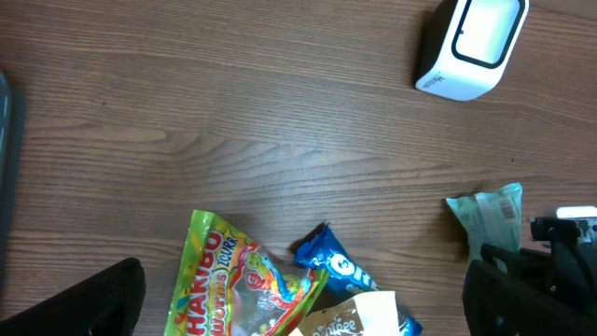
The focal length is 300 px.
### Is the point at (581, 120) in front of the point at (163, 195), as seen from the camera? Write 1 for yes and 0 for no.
0

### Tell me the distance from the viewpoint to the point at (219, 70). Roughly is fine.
around 37 cm

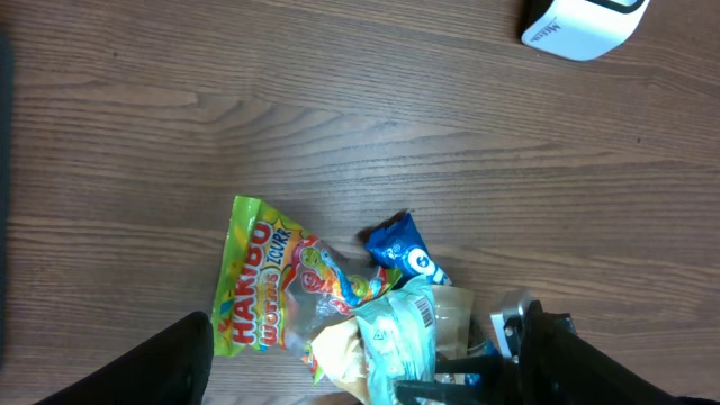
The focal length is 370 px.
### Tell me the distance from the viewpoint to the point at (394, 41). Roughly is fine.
around 36 cm

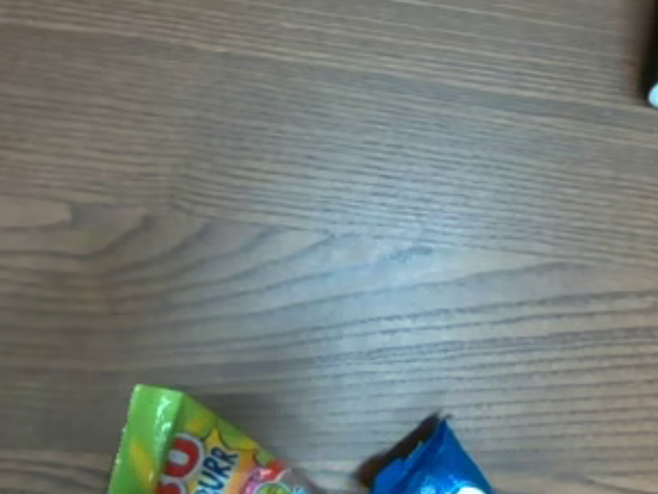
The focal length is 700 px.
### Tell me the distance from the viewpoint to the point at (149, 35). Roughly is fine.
around 38 cm

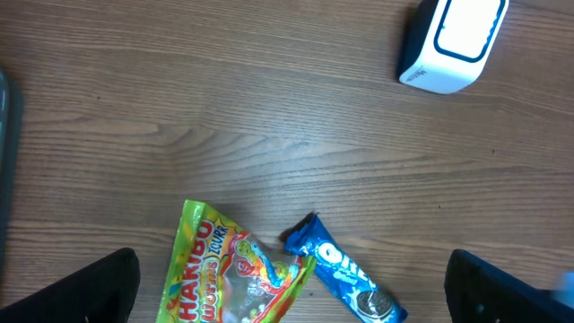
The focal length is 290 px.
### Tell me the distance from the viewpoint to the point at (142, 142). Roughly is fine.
around 34 cm

